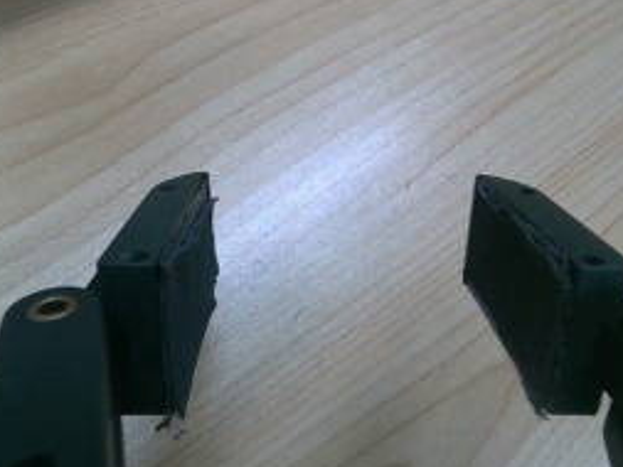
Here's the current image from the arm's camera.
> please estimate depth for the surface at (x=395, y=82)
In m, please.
0.166 metres or so.
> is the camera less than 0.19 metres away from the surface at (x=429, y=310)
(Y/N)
Y
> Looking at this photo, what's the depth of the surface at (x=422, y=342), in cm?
The surface at (x=422, y=342) sits about 13.4 centimetres away.
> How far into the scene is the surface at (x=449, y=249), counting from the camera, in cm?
14.6 centimetres.
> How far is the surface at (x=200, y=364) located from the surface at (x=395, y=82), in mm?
approx 103 millimetres
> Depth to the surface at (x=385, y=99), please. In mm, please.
Estimated at 163 millimetres.
